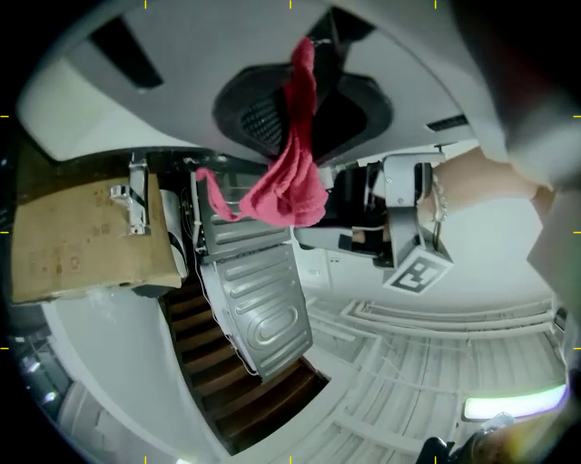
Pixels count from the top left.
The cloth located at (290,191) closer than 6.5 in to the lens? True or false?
True
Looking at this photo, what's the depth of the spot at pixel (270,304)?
28.3 in from the camera.
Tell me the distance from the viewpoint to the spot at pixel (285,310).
It's about 30.6 in away.
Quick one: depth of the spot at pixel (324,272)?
That's 101.0 in.
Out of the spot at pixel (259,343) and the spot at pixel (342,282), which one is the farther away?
Farther: the spot at pixel (342,282)
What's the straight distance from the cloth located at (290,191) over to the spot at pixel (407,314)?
Around 91.3 in.
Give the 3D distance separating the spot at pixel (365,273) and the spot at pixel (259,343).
Approximately 72.5 in.
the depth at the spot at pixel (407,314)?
55.9 in, roughly.
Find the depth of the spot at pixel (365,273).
Looks like 77.4 in.
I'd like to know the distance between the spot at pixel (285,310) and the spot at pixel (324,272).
74.9 in
